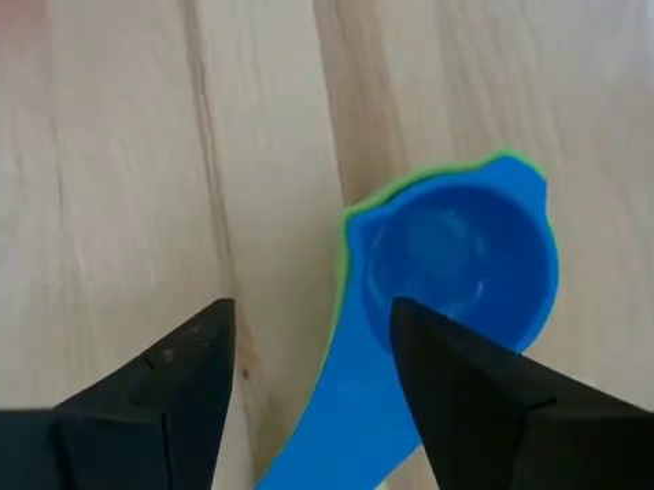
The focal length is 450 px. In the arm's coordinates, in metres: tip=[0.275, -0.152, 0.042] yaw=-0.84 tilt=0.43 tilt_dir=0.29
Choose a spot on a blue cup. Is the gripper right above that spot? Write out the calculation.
Blue cup: pixel (457, 264)
Spot straight below the gripper: (277, 306)
Offset right in the image ≈ 0.054 m
Offset up in the image ≈ 0.015 m
Image right, in the arm's axes = (cos(yaw), sin(yaw)) = (cos(-0.84), sin(-0.84)) = (0.667, -0.745)
Image up, in the arm's axes = (-sin(yaw), cos(yaw)) = (0.745, 0.667)
Move = offset right × image right + offset up × image up = 0.054 × (0.667, -0.745) + 0.015 × (0.745, 0.667) = (0.047, -0.030) m
New position = tip + move = (0.275, -0.152) + (0.047, -0.030) = (0.322, -0.182) m
Length of the move = √(0.047² + (-0.030)²) = 0.056 m
Lined up (within 0.02 m)? 0.056 ≥ 0.02, so no
